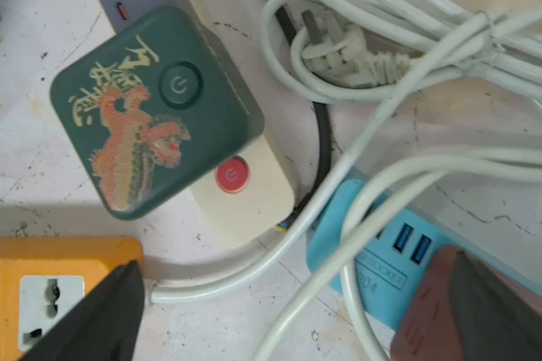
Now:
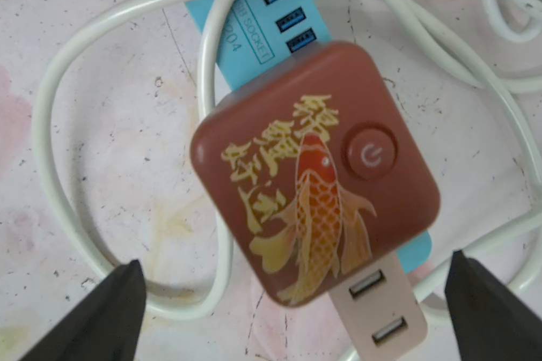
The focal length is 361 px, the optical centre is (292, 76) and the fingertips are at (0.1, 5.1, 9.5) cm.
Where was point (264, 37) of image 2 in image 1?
[391, 265]
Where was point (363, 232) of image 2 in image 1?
out of view
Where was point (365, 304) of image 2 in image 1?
out of view
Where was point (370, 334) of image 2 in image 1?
out of view
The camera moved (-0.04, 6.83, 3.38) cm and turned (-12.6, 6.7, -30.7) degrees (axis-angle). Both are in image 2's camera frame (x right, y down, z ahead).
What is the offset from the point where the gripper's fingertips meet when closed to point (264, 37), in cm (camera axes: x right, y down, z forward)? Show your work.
In image 1: (391, 265)
Lens distortion: small, but non-square pixels can throw off triangulation
Estimated depth ≈ 15.4 cm
Right of the camera ≈ -1.2 cm
Down from the camera ≈ -1.5 cm
From the fingertips = (right, down, depth) - fingertips = (-1.2, -1.5, 15.4) - (0.1, 5.1, 9.5) = (-1.3, -6.6, 5.9) cm
Would closing now pinch that exact spot? no
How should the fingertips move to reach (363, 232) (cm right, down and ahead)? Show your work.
In image 1: out of view, so can't triangulate
Estimated depth ≈ 10.0 cm
Right of the camera ≈ 2.0 cm
Down from the camera ≈ 4.0 cm
From the fingertips = (right, down, depth) - fingertips = (2.0, 4.0, 10.0) - (0.1, 5.1, 9.5) = (1.9, -1.1, 0.5) cm
Would closing now pinch that exact spot? maybe
